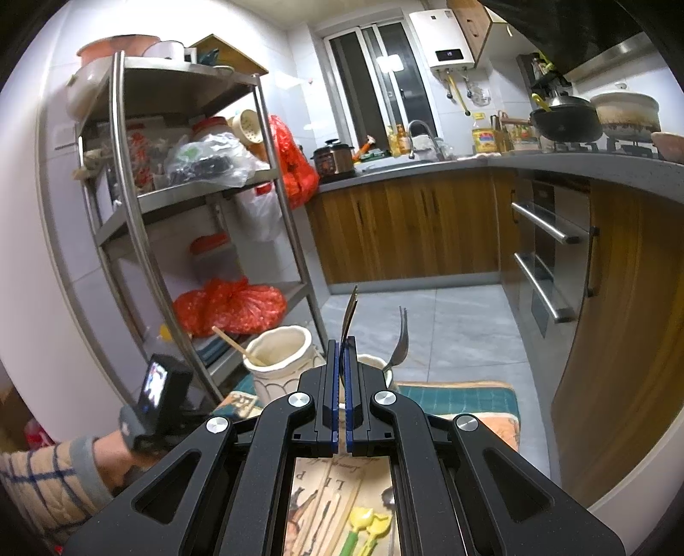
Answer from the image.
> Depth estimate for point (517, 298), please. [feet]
3.4
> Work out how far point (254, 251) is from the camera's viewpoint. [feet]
4.0
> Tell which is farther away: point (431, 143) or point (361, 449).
point (431, 143)
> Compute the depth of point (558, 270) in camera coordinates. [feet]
1.8
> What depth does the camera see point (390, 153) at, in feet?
6.3
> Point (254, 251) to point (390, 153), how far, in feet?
4.6
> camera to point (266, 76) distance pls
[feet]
4.3
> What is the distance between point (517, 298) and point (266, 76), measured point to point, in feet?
6.5
